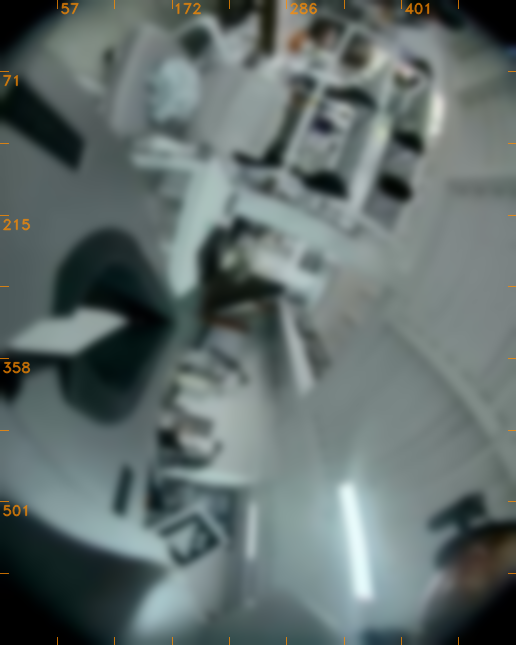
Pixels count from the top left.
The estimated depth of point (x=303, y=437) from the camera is 2.45 meters.
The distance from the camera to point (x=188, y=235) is 0.55 meters.
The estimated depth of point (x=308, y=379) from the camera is 3.22 meters.
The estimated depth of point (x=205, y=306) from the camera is 3.71 meters.
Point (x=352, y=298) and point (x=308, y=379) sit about 4.43 meters from each other.
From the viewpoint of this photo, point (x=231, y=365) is 3.33 meters away.
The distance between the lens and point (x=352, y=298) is 5.91 meters.
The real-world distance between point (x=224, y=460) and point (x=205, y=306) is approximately 3.26 meters.
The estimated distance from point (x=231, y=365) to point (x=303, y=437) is 1.94 meters.
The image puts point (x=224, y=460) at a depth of 2.45 meters.
